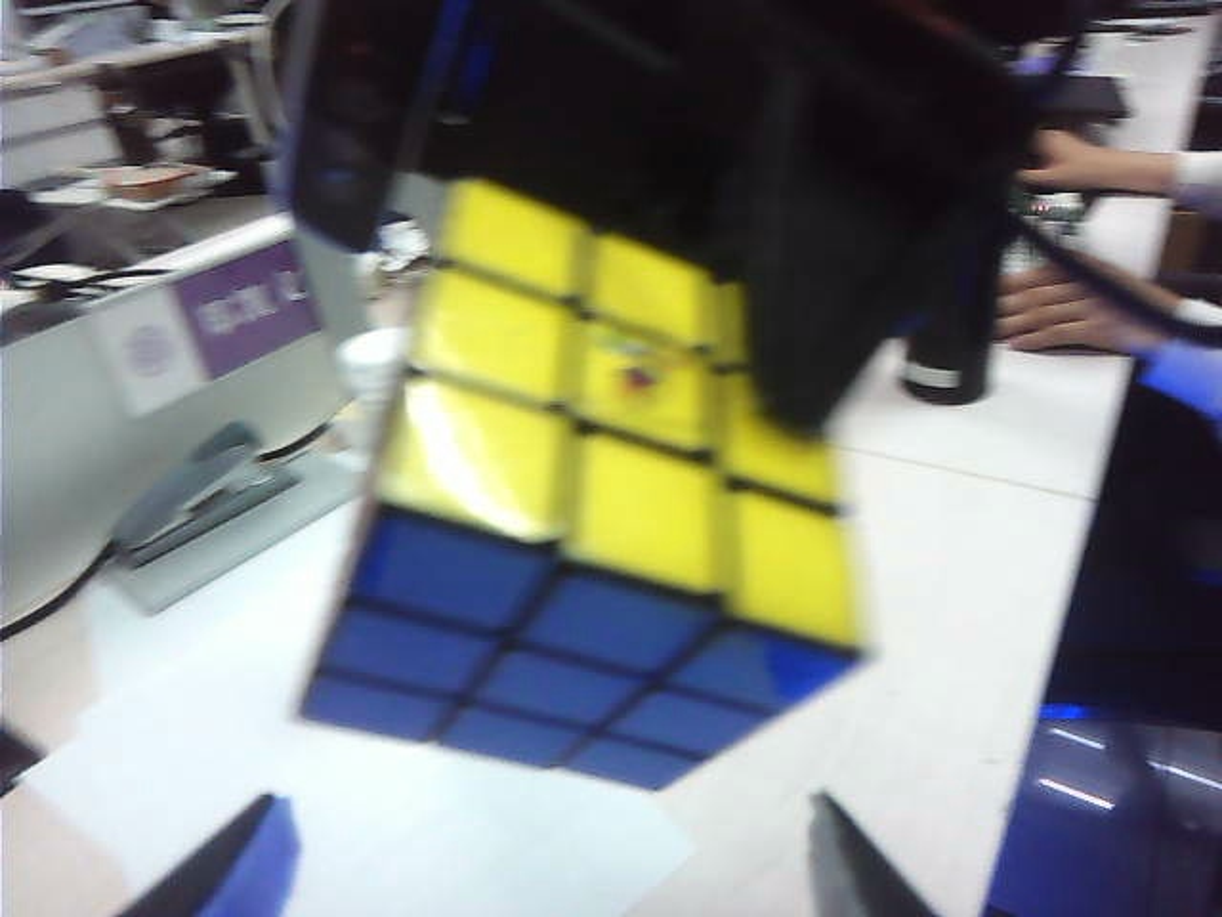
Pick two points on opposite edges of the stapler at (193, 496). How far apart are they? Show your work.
Actual size ≈ 5.1 cm
Endpoints: (177, 466), (211, 528)
Size in pixels = √((211 − 177)² + (528 − 466)²) = 71 px
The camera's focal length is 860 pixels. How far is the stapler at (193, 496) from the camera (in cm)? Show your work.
Distance = focal length × actual size / size in pixels = 860 × 5.1 / 71 = 61.8 cm
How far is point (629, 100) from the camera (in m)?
0.185
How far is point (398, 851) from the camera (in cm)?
40.9
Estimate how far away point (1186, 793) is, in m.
1.226
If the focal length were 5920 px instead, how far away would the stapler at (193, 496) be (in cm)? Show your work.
Distance = focal length × actual size / size in pixels = 5920 × 5.1 / 71 = 425.2 cm
